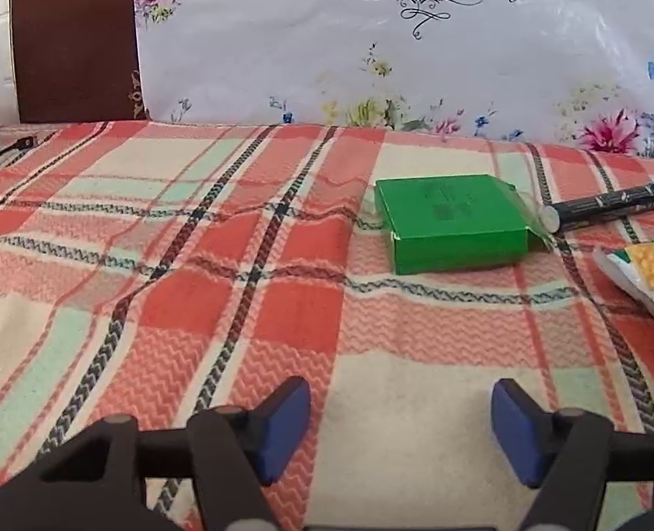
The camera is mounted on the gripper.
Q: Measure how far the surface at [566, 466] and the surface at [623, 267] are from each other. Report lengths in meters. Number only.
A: 0.152
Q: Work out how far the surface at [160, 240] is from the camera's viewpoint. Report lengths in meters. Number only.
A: 0.239
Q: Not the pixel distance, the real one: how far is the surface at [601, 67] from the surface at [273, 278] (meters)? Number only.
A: 0.320
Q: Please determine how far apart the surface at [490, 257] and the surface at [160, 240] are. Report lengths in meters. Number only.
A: 0.156
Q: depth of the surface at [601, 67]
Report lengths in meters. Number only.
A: 0.342
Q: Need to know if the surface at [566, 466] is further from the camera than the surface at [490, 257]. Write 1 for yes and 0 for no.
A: 0
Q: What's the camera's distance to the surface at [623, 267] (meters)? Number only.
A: 0.190
